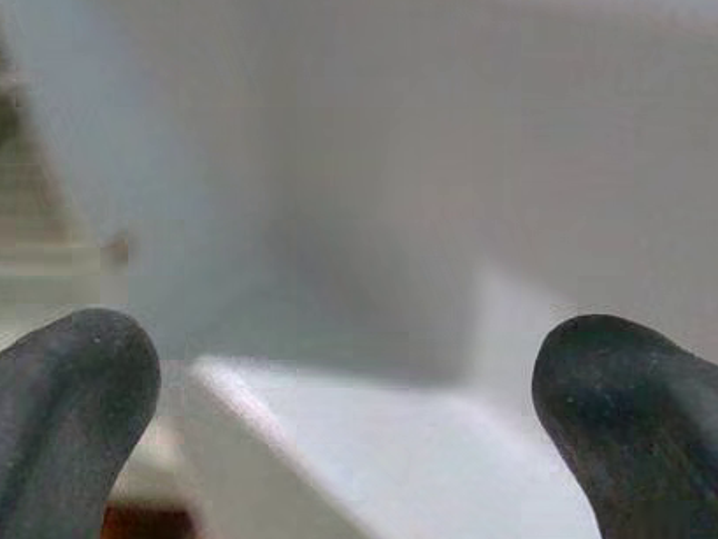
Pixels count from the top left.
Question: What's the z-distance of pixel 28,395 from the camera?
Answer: 6.7 centimetres

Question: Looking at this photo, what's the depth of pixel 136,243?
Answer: 33.7 centimetres

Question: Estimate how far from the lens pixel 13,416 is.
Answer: 6.4 centimetres

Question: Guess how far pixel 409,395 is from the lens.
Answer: 33.7 centimetres

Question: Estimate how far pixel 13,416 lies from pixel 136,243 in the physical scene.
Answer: 28.4 centimetres

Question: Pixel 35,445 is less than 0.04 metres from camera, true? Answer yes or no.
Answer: No

